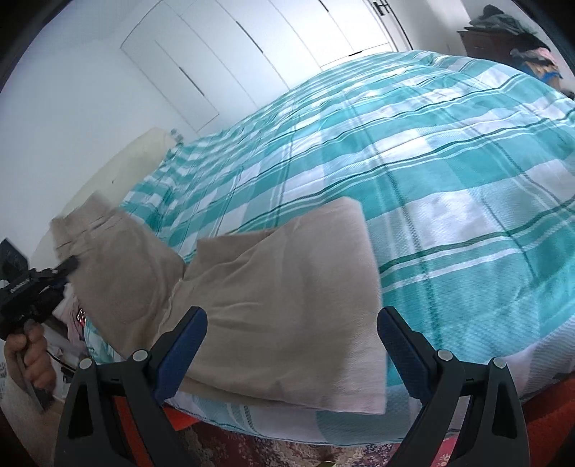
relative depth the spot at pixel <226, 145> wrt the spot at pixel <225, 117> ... -93 centimeters
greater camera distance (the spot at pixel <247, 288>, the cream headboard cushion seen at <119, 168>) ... The cream headboard cushion seen at <119, 168>
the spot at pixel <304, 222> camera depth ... 24 centimeters
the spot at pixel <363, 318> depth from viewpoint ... 14 centimeters
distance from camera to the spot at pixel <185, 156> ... 121 centimeters
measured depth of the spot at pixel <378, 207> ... 23 centimeters
